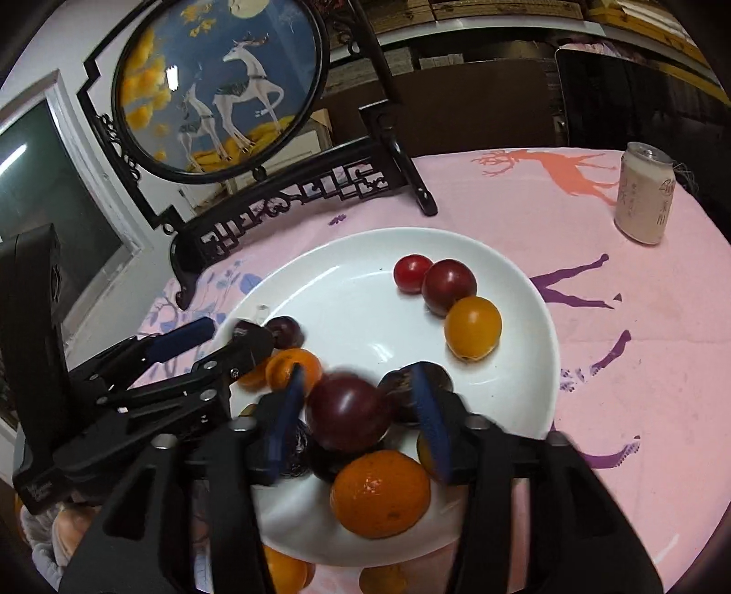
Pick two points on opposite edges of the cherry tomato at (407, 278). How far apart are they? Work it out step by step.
Actual size ≈ 3.4 cm
Edge pixels: (402, 293), (417, 254)
Size in the image = √((417 − 402)² + (293 − 254)²) = 42 px
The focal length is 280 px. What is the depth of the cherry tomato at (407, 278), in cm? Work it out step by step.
Distance from the camera = focal length × actual size / size in the image = 280 × 3.4 / 42 = 22.7 cm
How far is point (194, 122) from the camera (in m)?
0.261
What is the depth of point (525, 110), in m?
0.658
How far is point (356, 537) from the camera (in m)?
0.109
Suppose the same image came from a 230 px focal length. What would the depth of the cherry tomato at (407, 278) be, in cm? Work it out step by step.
Distance from the camera = focal length × actual size / size in the image = 230 × 3.4 / 42 = 18.6 cm
